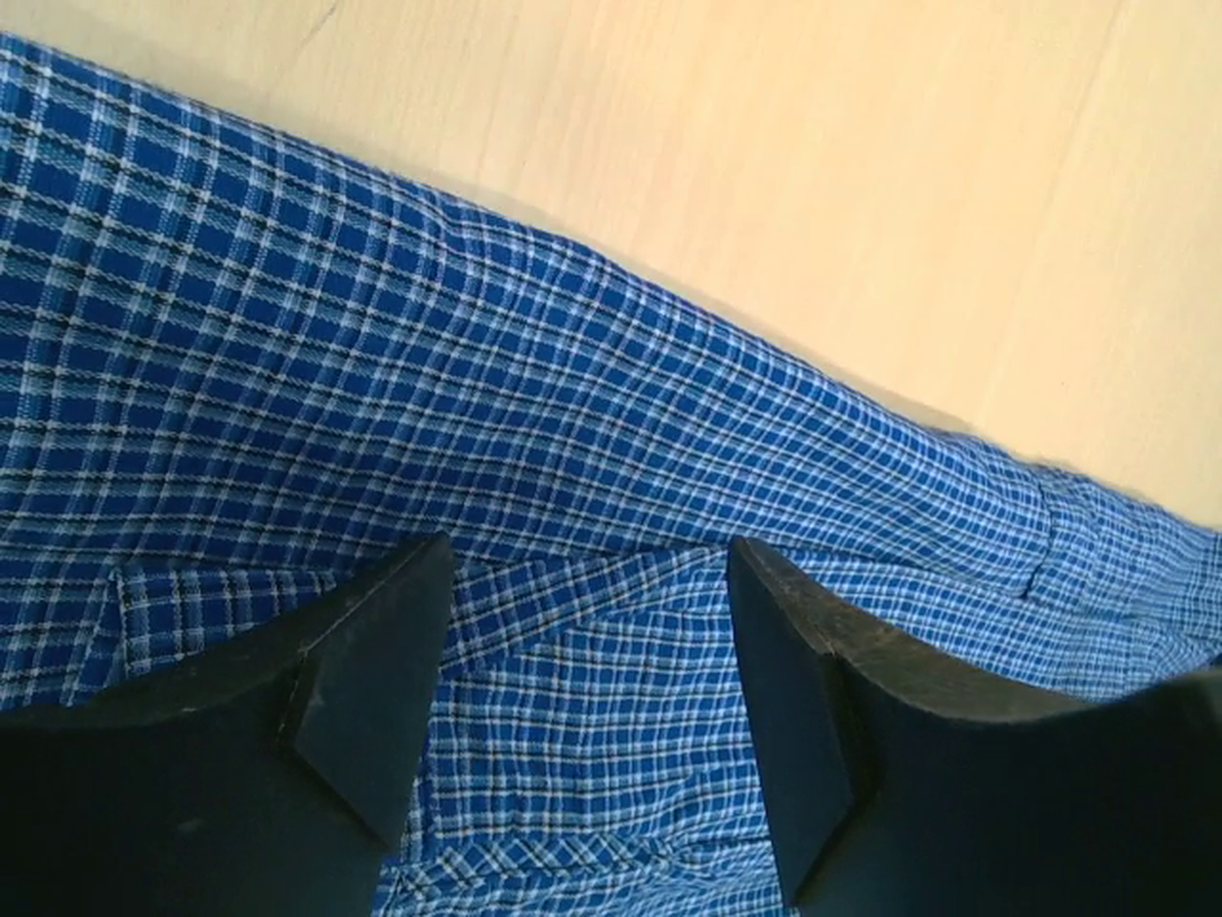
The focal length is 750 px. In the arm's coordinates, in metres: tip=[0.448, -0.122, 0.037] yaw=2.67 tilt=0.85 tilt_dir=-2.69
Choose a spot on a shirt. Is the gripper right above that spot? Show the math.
Shirt: pixel (384, 365)
Where the gripper would land: (546, 528)
Gap right in the picture ≈ -0.034 m
Gap up in the picture ≈ 0.039 m
Picture right, in the arm's axes = (cos(yaw), sin(yaw)) = (cos(2.67), sin(2.67)) = (-0.891, 0.454)
Picture up, in the arm's axes = (-sin(yaw), cos(yaw)) = (-0.454, -0.891)
Move = gap right × picture right + gap up × picture up = -0.034 × (-0.891, 0.454) + 0.039 × (-0.454, -0.891) = (0.013, -0.050) m
New position = tip + move = (0.448, -0.122) + (0.013, -0.050) = (0.461, -0.172) m
Distance to move = √(0.013² + (-0.050)²) = 0.052 m
Lined up (within 0.02 m)? 0.052 ≥ 0.02, so no
